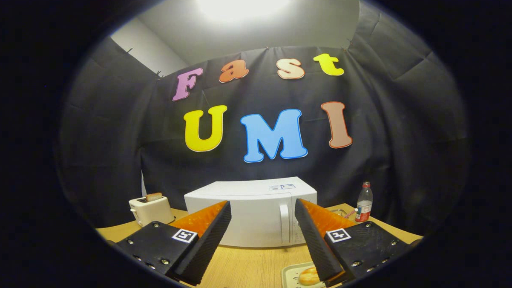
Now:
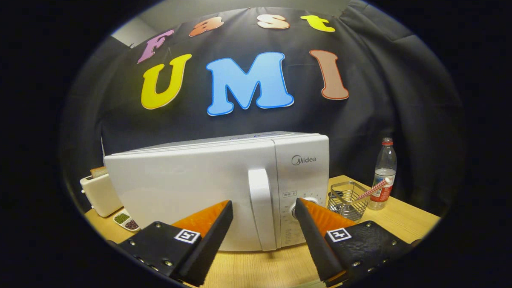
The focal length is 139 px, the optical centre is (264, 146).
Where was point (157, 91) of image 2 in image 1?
[201, 137]
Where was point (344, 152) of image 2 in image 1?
[346, 186]
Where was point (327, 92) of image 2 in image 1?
[333, 143]
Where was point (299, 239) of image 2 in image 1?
[302, 240]
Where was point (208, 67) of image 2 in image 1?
[241, 121]
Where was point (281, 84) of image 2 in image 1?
[298, 139]
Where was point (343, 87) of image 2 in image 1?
[347, 136]
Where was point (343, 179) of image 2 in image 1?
[344, 207]
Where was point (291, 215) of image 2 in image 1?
[297, 223]
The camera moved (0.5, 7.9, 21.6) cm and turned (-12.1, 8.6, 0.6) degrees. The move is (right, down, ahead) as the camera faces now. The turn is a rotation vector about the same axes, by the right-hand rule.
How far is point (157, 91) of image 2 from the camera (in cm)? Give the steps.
Same point in image 1: (201, 137)
Lens distortion: too large to triangulate
Depth ≈ 46.8 cm
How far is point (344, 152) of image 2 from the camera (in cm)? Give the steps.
Same point in image 1: (346, 186)
Lens distortion: too large to triangulate
Depth ≈ 51.1 cm
